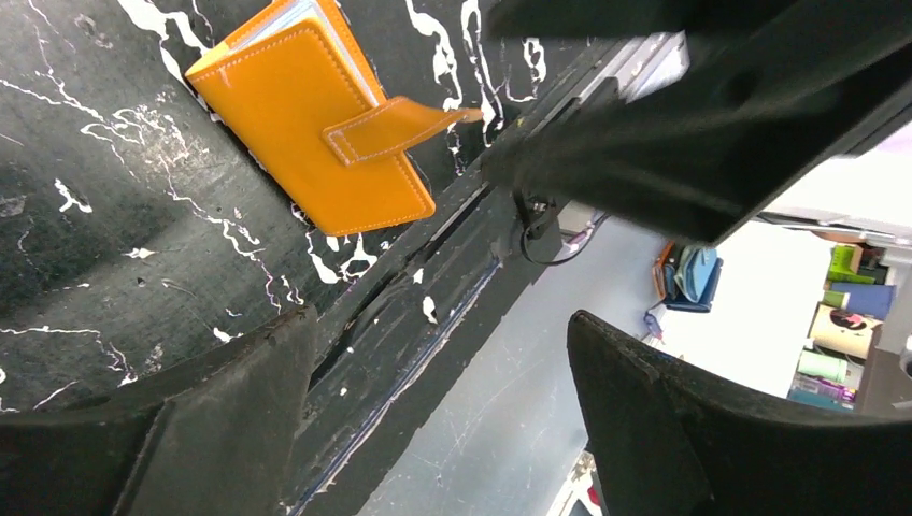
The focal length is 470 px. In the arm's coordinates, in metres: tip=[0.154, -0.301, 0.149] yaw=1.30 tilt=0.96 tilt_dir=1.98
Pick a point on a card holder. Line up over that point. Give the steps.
Card holder: at (286, 81)
Going straight down, the gripper lands at: (239, 236)
Gap right in the picture ≈ 0.006 m
Gap up in the picture ≈ 0.073 m
Picture right, in the arm's axes = (cos(yaw), sin(yaw)) = (cos(1.30), sin(1.30)) = (0.267, 0.964)
Picture up, in the arm's axes = (-sin(yaw), cos(yaw)) = (-0.964, 0.267)
Move = gap right × picture right + gap up × picture up = 0.006 × (0.267, 0.964) + 0.073 × (-0.964, 0.267) = (-0.069, 0.025) m
New position = tip + move = (0.154, -0.301) + (-0.069, 0.025) = (0.085, -0.276) m
Length of the move = √((-0.069)² + 0.025²) = 0.073 m
Already lined up (within 0.02 m)? 0.073 ≥ 0.02, so no
